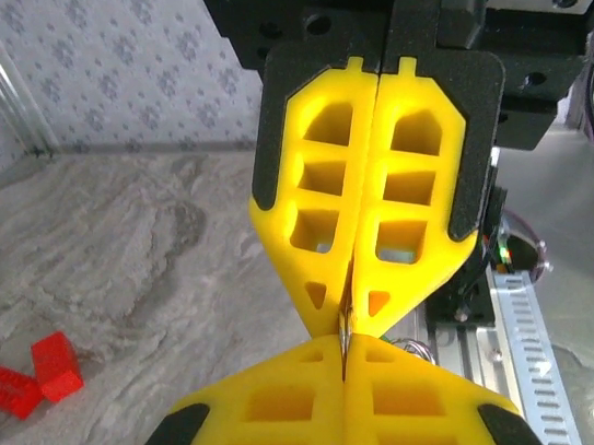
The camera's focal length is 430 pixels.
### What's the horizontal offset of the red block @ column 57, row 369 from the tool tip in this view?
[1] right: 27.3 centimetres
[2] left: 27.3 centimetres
2

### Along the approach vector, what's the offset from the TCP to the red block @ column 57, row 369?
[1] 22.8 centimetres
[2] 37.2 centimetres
1

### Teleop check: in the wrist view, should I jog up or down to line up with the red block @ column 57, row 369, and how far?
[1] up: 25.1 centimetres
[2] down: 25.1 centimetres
2

